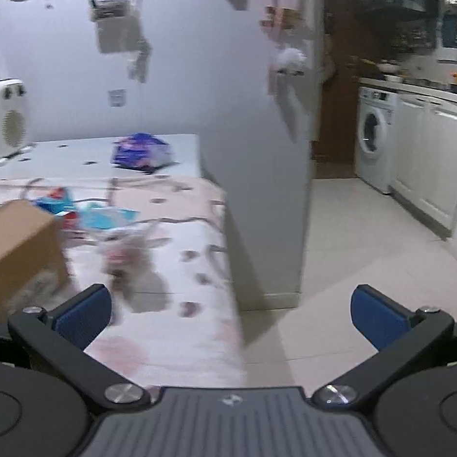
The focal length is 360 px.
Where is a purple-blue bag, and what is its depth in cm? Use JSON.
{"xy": [140, 151], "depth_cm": 78.9}
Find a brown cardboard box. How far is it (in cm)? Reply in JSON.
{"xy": [8, 257], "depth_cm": 27.8}
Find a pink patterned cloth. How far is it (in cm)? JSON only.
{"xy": [178, 238], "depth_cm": 48.6}
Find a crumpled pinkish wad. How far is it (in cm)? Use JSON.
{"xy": [130, 252], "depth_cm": 45.4}
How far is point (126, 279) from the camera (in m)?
0.39
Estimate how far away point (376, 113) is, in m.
2.73
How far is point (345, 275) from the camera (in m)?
1.74
